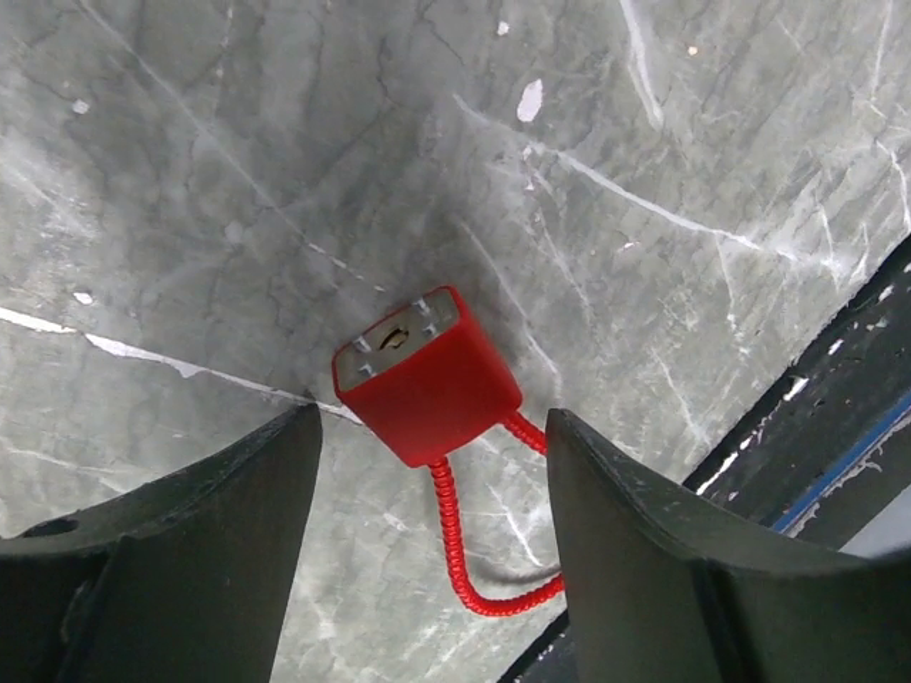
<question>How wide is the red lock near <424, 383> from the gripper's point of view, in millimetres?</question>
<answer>The red lock near <424, 383>: about 33 millimetres.</answer>
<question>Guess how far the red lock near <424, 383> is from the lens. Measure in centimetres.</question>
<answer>The camera is 13.3 centimetres from the red lock near <424, 383>.</answer>
